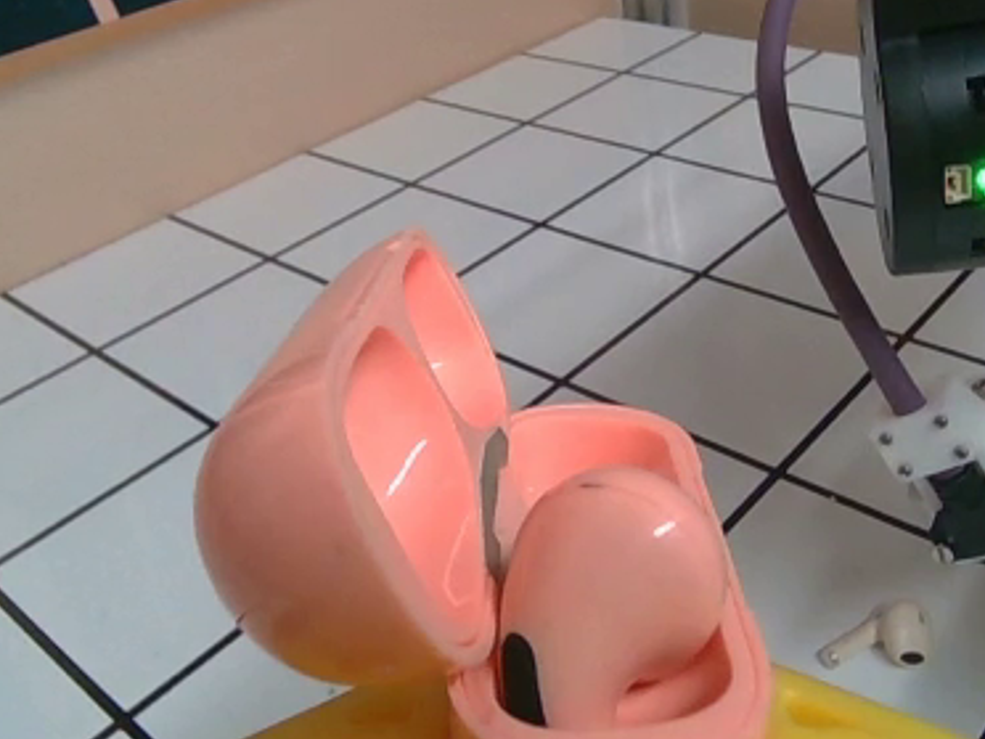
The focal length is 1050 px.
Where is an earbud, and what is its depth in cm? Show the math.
Pixel: (612, 599)
Edges: (505, 583), (719, 618)
Size in the image = √((719 − 505)² + (618 − 583)²) = 217 px
True size ≈ 1.4 cm
Depth = focal length × true size / size in the image = 1050 × 1.4 / 217 = 6.8 cm
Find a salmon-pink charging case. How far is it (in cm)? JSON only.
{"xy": [342, 528], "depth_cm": 5.8}
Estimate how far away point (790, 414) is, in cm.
39.4
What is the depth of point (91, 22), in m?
0.54
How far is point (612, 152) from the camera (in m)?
0.61
